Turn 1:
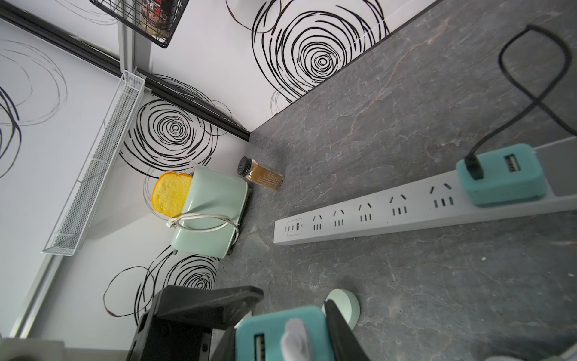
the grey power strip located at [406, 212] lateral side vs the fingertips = right
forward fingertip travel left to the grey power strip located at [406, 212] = 132 mm
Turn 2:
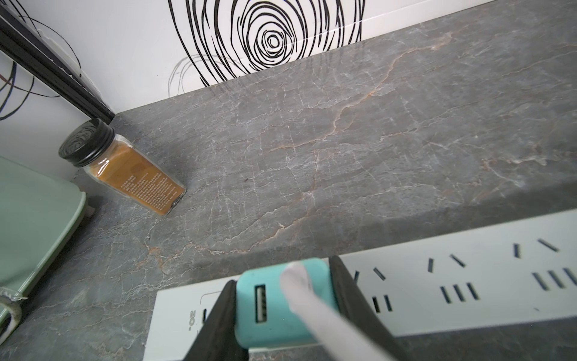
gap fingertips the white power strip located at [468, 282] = 100 mm
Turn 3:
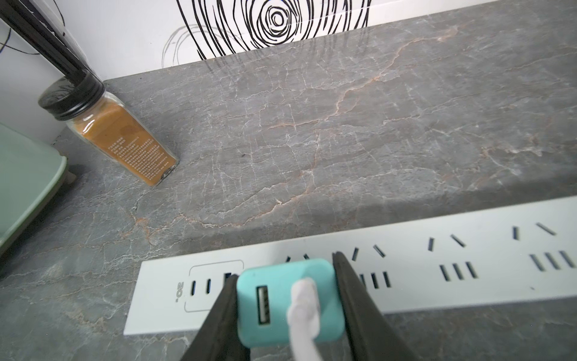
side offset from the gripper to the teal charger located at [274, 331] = 4 mm left
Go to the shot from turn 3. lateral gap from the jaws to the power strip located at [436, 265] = 89 mm right
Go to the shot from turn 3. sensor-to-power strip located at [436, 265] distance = 119 mm
